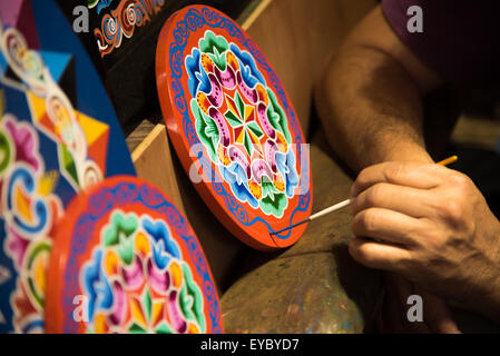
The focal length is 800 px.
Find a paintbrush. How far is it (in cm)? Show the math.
Position in the image: (346, 203)
Edges: (271, 234), (458, 158)
Size in the image = sqrt((458 - 271)**2 + (234 - 158)**2) = 202 px
Actual size ~ 17.6 cm
Distance from the camera = focal length * actual size / size in the image = 800 * 17.6 / 202 = 69.7 cm
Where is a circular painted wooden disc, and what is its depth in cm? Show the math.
Position in the image: (234, 126)
Edges: (183, 10), (285, 246)
Size in the image = sqrt((285 - 183)**2 + (246 - 10)**2) = 257 px
Actual size ~ 23.6 cm
Distance from the camera = focal length * actual size / size in the image = 800 * 23.6 / 257 = 73.5 cm
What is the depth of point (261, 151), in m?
0.757
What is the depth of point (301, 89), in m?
0.976
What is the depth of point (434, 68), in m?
0.951
